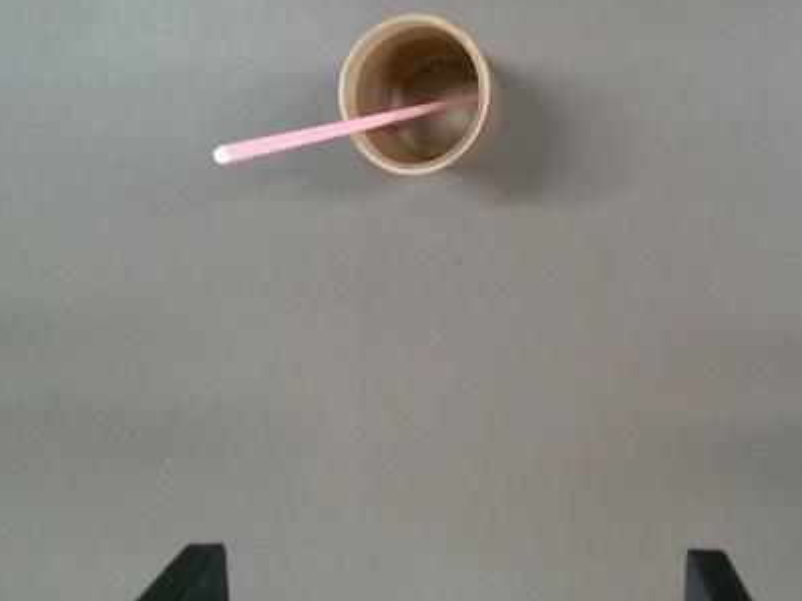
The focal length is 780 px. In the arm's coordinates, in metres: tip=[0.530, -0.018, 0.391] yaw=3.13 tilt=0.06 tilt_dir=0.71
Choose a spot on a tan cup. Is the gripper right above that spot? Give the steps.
Tan cup: at (415, 59)
Going straight down, the gripper lands at: (518, 285)
Gap right in the image ≈ -0.062 m
Gap up in the image ≈ 0.148 m
Image right, in the arm's axes = (cos(yaw), sin(yaw)) = (cos(3.13), sin(3.13)) = (-1.000, 0.012)
Image up, in the arm's axes = (-sin(yaw), cos(yaw)) = (-0.012, -1.000)
Move = gap right × image right + gap up × image up = -0.062 × (-1.000, 0.012) + 0.148 × (-0.012, -1.000) = (0.060, -0.149) m
Target = tip + move = (0.530, -0.018) + (0.060, -0.149) = (0.590, -0.167) m
Length of the move = √(0.060² + (-0.149)²) = 0.161 m
Lined up (within 0.02 m)? 0.161 ≥ 0.02, so no
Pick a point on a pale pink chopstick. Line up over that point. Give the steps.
Pale pink chopstick: at (312, 135)
Going straight down, the gripper lands at: (518, 285)
Gap right in the image ≈ -0.096 m
Gap up in the image ≈ 0.098 m
Image right, in the arm's axes = (cos(yaw), sin(yaw)) = (cos(3.13), sin(3.13)) = (-1.000, 0.012)
Image up, in the arm's axes = (-sin(yaw), cos(yaw)) = (-0.012, -1.000)
Move = gap right × image right + gap up × image up = -0.096 × (-1.000, 0.012) + 0.098 × (-0.012, -1.000) = (0.095, -0.099) m
Target = tip + move = (0.530, -0.018) + (0.095, -0.099) = (0.625, -0.117) m
Length of the move = √(0.095² + (-0.099)²) = 0.137 m
Lined up before the move (within 0.02 m)? 0.137 ≥ 0.02, so no
